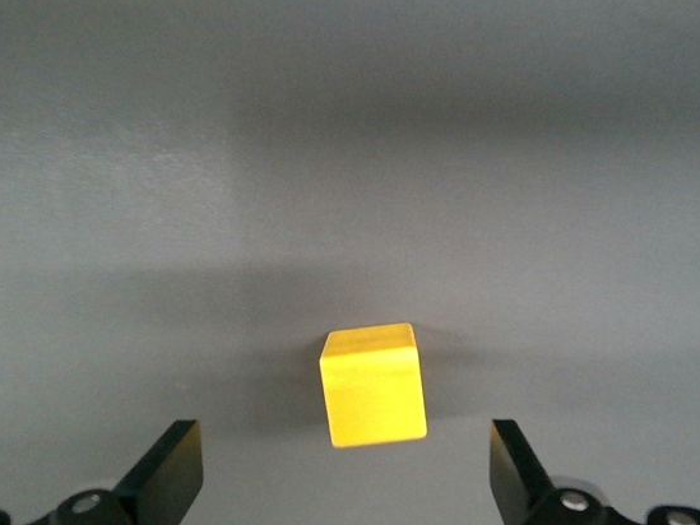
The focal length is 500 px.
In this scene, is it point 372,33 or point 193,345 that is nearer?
point 372,33

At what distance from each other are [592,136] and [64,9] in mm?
306

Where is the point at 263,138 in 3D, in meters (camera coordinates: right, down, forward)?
(-0.049, -0.071, 0.284)

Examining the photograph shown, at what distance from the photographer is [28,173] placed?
0.962ft

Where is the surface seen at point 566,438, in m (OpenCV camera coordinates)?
(0.135, 0.110, 0.300)

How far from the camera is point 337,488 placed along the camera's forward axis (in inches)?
12.28

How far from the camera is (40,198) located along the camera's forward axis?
29.5cm

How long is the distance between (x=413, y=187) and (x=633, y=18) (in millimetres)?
153

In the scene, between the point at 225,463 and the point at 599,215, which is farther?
the point at 225,463

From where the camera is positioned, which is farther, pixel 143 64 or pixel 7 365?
pixel 7 365

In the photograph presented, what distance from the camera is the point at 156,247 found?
0.295 meters

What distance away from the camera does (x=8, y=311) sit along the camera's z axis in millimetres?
306

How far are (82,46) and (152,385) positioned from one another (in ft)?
0.662

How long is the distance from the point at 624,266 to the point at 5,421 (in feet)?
1.286

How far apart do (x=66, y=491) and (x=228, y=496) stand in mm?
105

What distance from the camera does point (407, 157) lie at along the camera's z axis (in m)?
0.281

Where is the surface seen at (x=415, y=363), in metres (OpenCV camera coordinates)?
(0.033, 0.051, 0.247)

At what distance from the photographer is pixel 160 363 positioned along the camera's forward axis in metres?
0.305

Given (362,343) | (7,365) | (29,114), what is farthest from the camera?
(7,365)

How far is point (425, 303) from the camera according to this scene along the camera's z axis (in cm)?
29.2

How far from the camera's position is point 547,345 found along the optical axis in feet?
0.960

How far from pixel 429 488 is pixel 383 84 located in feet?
0.812

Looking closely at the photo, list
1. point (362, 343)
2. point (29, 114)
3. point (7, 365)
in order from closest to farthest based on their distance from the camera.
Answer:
point (362, 343)
point (29, 114)
point (7, 365)
